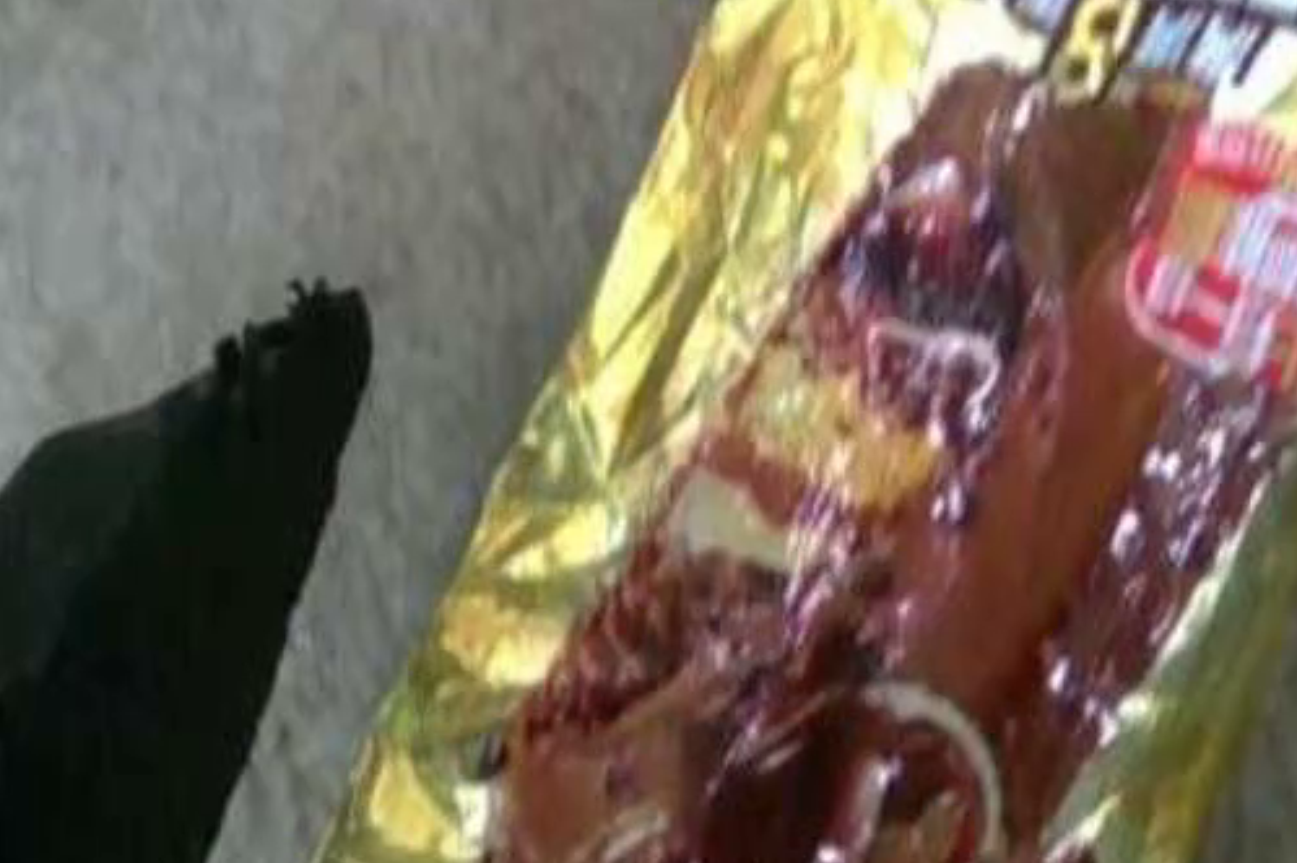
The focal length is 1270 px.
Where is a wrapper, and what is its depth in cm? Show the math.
Position in the image: (804, 749)
Opposite edges: (588, 312), (1279, 631)
Span in pixels = √((1279 − 588)² + (631 − 312)²) = 761 px
Real span ≈ 7.3 cm
Distance from the camera = focal length × real span ÷ span in pixels = 1270 × 7.3 ÷ 761 = 12.2 cm
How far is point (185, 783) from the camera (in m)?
0.089
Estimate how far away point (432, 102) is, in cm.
14.9
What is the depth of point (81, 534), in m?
0.083
